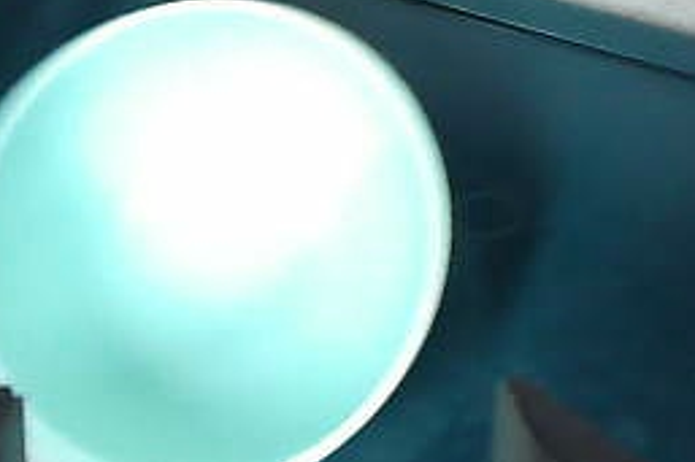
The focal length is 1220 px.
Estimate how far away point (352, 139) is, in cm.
31.0
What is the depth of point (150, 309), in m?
0.34
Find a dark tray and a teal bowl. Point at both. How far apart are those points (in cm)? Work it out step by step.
Dark tray: pixel (685, 209), depth ~ 32.0 cm
Teal bowl: pixel (193, 244), depth ~ 34.4 cm
Difference in the image plane ~ 13.1 cm
Depth difference = 34.4 - 32.0 = 2.4 cm
Straight-line distance = sqrt(difference in the image plane**2 + depth difference**2) = sqrt(13.1**2 + 2.4**2) = 13.3 cm
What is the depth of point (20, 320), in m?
0.31
